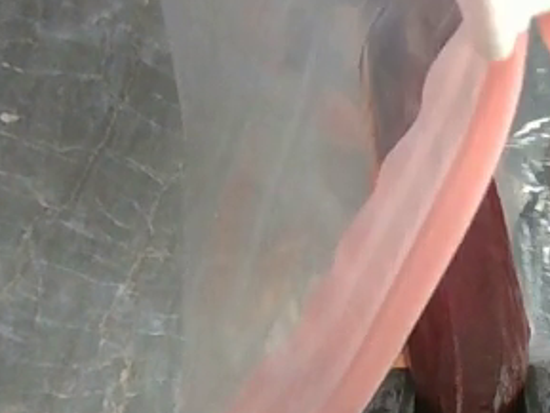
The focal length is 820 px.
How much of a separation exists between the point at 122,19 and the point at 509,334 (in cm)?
28.2

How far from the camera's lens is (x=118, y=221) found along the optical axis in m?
0.359

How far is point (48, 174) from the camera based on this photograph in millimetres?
354

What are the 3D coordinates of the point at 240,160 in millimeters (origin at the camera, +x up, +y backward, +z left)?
(19, -374, 13)

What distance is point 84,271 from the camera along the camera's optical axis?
13.91 inches

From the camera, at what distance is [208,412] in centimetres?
36.1

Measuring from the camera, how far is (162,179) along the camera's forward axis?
36.7 cm

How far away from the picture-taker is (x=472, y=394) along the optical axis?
0.118 m

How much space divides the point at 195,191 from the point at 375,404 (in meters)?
0.261

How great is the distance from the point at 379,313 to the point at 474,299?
0.015 m

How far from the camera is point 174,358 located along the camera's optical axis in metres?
0.359

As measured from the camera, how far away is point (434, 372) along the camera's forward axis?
0.398ft

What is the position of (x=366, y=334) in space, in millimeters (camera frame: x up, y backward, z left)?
(-19, -126, -14)

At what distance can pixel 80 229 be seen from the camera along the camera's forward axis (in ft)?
1.164

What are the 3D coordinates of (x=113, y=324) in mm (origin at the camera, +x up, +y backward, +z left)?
(-48, -353, 62)
